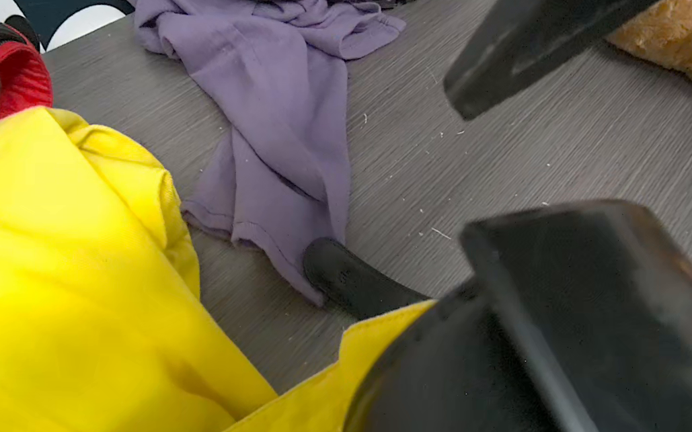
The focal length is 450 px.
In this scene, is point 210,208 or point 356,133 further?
point 356,133

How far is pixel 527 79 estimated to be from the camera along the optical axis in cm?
10.4

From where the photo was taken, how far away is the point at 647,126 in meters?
0.430

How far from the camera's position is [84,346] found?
20.5cm

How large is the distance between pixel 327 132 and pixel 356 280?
158 millimetres

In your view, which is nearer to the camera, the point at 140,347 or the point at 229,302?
the point at 140,347

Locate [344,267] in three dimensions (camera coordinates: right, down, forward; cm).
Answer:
(-0.1, 3.0, 28.2)

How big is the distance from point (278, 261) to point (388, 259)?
8.6 centimetres

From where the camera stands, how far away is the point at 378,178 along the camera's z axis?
0.388m

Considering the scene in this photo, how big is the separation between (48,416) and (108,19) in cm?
48.5

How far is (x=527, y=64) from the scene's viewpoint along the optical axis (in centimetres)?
10.0

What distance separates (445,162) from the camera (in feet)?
1.312

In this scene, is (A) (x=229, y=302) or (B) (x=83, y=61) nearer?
(A) (x=229, y=302)

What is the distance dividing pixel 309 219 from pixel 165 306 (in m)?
0.120

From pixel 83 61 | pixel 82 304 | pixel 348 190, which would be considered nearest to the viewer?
pixel 82 304

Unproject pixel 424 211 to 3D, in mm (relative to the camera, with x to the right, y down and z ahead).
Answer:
(64, -3, 367)

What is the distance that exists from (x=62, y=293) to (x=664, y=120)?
0.507 m

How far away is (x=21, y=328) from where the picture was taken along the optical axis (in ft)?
0.641

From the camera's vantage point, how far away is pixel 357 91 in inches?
17.89

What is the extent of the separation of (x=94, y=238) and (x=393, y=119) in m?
0.288

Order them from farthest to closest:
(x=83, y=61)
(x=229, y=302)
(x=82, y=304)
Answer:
(x=83, y=61) → (x=229, y=302) → (x=82, y=304)

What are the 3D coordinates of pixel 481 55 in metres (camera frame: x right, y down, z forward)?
(0.028, -0.031, 0.095)

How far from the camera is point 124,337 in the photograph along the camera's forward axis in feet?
0.699
